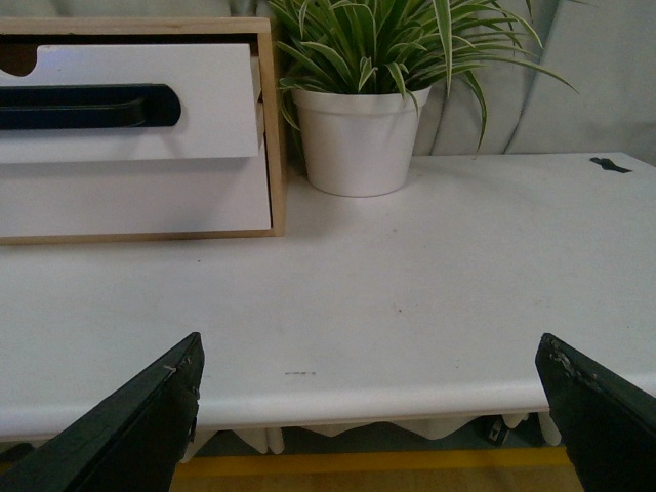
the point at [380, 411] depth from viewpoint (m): 0.269
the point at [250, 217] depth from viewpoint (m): 0.432
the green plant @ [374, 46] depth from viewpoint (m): 0.452
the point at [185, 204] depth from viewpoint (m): 0.419
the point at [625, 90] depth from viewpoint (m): 0.628
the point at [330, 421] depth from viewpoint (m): 0.270
